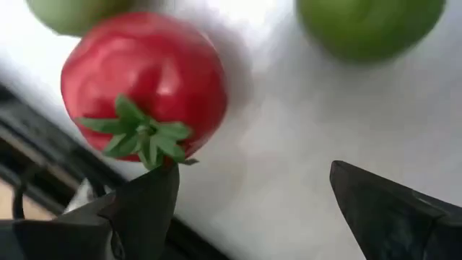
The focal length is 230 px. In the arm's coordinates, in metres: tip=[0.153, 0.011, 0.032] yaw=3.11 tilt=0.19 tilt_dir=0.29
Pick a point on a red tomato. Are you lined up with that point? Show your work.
Red tomato: pixel (143, 58)
Where the gripper would land: (262, 133)
Gap right in the image: about -0.042 m
Gap up in the image: about 0.052 m
Image right, in the arm's axes = (cos(yaw), sin(yaw)) = (cos(3.11), sin(3.11)) = (-1.000, 0.032)
Image up, in the arm's axes = (-sin(yaw), cos(yaw)) = (-0.032, -1.000)
Move = gap right * image right + gap up * image up = -0.042 * (-1.000, 0.032) + 0.052 * (-0.032, -1.000) = (0.040, -0.053) m
Target = tip + move = (0.153, 0.011) + (0.040, -0.053) = (0.193, -0.042) m
Length of the move = sqrt(0.040^2 + (-0.053)^2) = 0.066 m
Lined up (within 0.02 m)? 0.066 >= 0.02, so no
